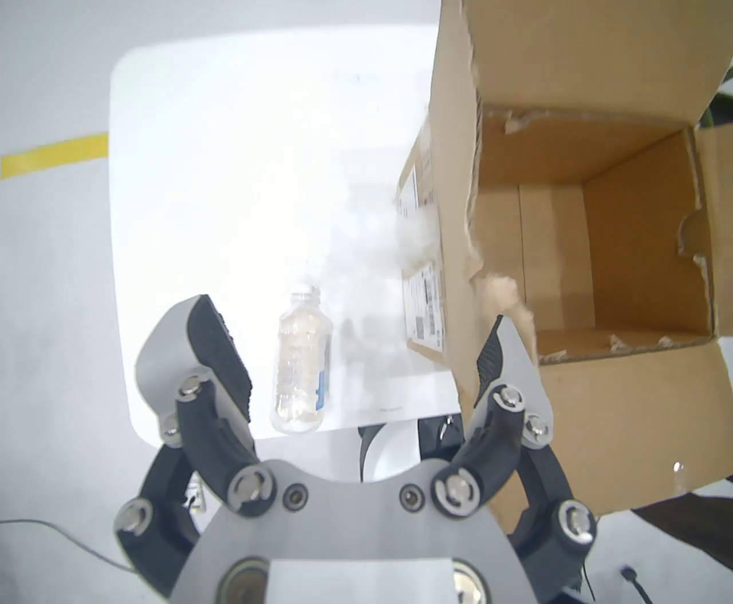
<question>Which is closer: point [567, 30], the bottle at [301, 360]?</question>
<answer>Point [567, 30].</answer>
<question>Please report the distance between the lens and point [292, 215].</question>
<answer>Point [292, 215] sits about 387 millimeters away.</answer>
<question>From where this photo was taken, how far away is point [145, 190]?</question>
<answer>Somewhere near 369 millimeters.</answer>
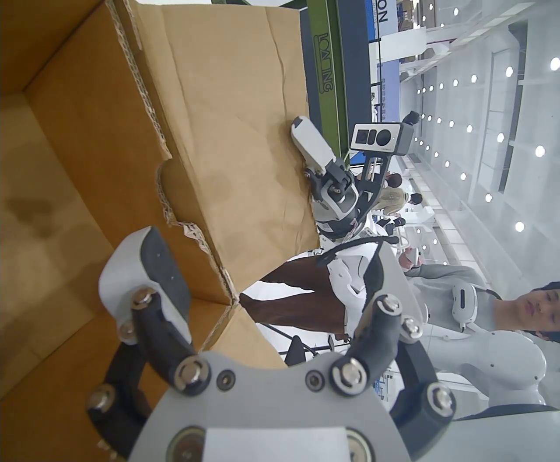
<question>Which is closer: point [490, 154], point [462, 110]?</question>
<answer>Point [490, 154].</answer>
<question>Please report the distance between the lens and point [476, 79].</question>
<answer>Point [476, 79] sits about 4073 millimeters away.</answer>
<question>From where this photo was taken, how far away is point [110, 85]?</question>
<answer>Somewhere near 110 millimeters.</answer>
